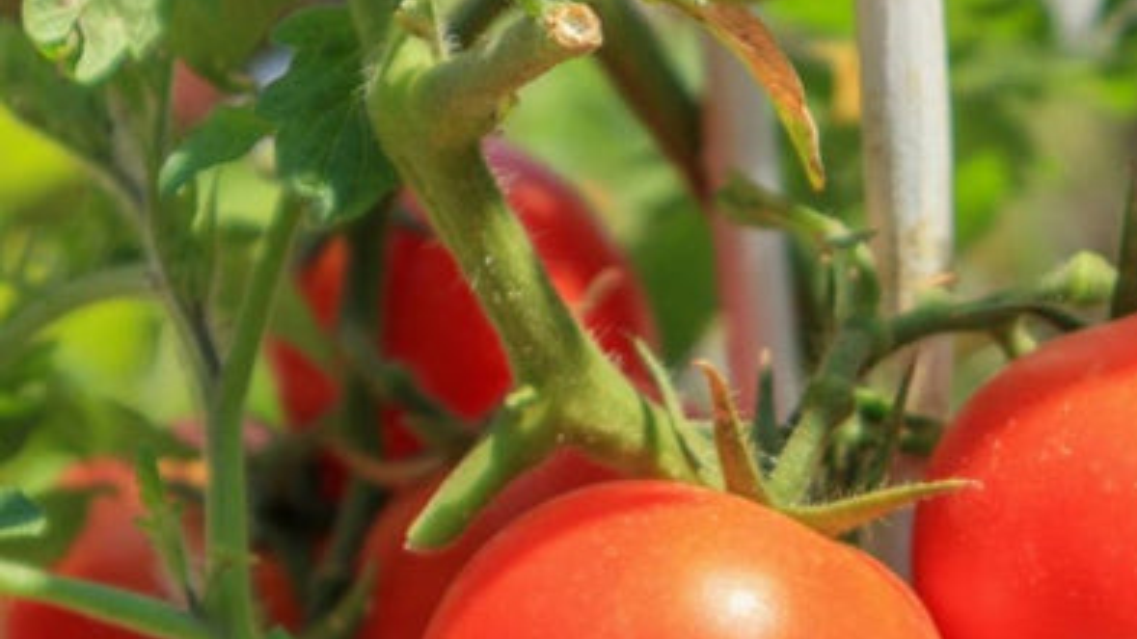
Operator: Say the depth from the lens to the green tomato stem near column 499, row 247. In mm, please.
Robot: 448 mm.
